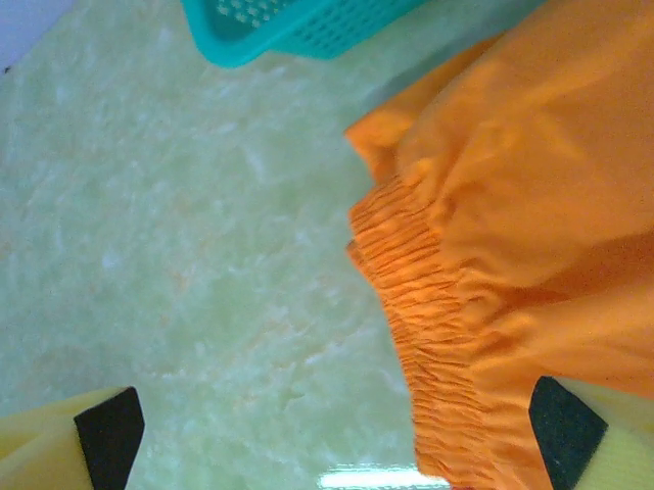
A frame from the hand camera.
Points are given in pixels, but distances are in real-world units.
How far do you reckon the point at (400,415) is from the point at (301,338)?
97mm.
Tell me how far it is between the point at (421,27) and the point at (22,377).
642mm.
Is the point at (359,282) out past 160mm from the camera?
Yes.
the point at (342,151) or the point at (22,377) nearer to camera
The point at (342,151).
From the camera's viewpoint, is the point at (421,27) closer in than the point at (301,338)?
Yes.
Estimate the true distance between the point at (608,227) and the point at (342,151).
187mm.
Of the point at (608,227) and the point at (400,415), which sits deeper in the scene?
The point at (400,415).
